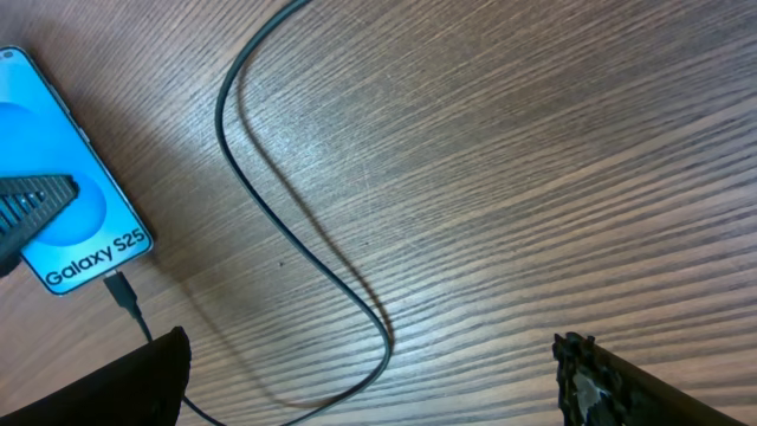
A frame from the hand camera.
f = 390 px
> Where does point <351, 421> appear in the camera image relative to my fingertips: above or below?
In the camera image, point <351, 421> is below the fingertips.
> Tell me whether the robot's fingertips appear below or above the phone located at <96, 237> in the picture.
In the picture, the robot's fingertips are below the phone located at <96, 237>.
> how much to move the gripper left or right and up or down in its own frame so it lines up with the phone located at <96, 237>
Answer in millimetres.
It's 190 millimetres to the left and 52 millimetres down in the gripper's frame.
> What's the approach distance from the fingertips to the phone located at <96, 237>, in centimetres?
That'd be 15.5 centimetres.
